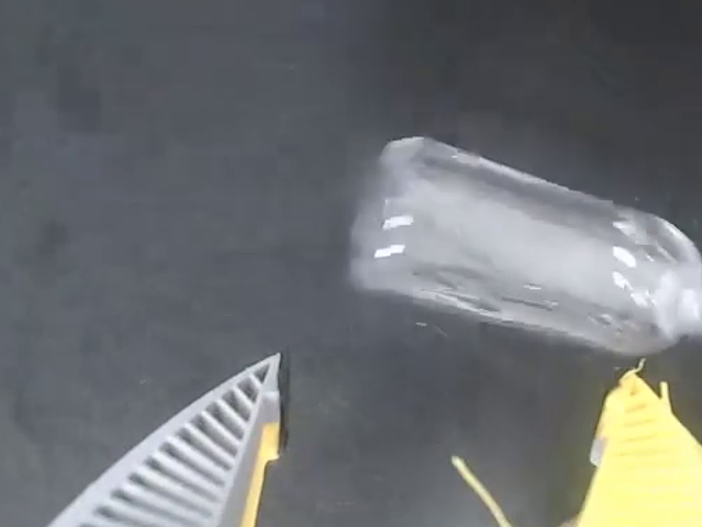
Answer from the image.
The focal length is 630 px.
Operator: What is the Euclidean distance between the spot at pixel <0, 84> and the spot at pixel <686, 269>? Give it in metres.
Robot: 0.209 metres
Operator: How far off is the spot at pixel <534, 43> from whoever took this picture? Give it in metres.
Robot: 0.172 metres
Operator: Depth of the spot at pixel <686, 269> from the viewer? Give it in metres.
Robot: 0.203 metres
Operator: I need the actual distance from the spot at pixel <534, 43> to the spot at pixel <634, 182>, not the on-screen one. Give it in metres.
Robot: 0.053 metres
